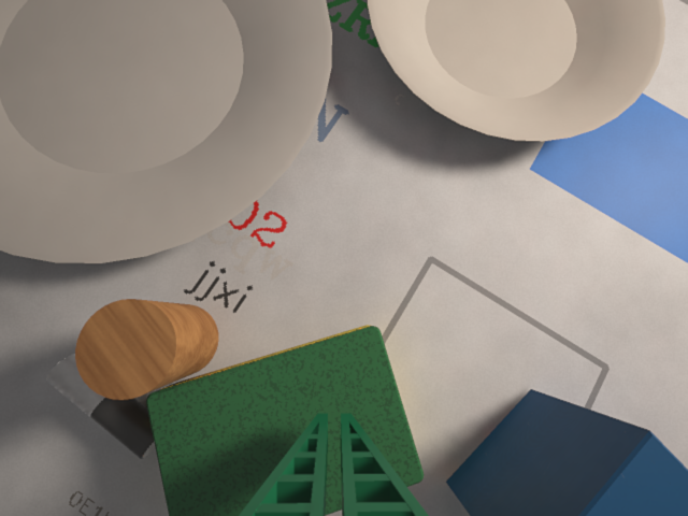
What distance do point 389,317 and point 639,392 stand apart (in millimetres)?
119

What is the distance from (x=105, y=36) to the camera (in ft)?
0.581

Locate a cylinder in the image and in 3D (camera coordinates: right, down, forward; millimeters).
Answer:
(143, 346), at (-64, 28, 114)

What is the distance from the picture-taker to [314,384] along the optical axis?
13.4 cm

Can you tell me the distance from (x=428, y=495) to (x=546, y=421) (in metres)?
0.059

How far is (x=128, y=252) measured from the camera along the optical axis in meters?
0.148

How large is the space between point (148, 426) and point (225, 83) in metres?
0.157

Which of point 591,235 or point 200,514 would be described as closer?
point 200,514

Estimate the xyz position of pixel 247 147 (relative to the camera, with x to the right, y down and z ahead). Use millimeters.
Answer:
(-44, -50, 163)

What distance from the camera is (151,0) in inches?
7.15

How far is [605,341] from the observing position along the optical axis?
16.7cm

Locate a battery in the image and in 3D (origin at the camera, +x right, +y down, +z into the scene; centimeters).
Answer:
(105,411), at (-9.3, 6.0, 13.9)

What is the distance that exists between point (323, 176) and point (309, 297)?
0.193 feet

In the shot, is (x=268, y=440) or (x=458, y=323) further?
(x=458, y=323)

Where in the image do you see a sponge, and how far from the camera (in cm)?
(267,414), 13.2 cm

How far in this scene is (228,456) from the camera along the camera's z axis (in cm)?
12.9

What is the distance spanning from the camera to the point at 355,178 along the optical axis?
175 mm

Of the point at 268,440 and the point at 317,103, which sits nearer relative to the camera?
the point at 268,440

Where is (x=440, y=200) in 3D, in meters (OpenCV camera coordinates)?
(0.047, -0.028, 0.175)

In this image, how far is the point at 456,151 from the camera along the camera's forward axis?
0.590ft

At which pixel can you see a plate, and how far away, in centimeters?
(148, 117), 17.1 centimeters
